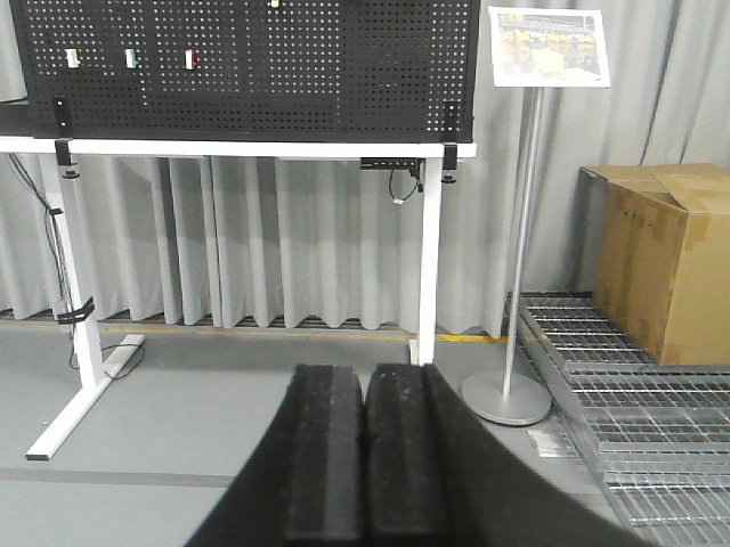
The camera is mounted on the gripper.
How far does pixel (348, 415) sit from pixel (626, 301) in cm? 181cm
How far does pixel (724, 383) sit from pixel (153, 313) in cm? 195cm
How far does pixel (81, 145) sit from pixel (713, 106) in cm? 199cm
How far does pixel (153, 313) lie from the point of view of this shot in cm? 223cm
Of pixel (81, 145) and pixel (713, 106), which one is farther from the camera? pixel (713, 106)
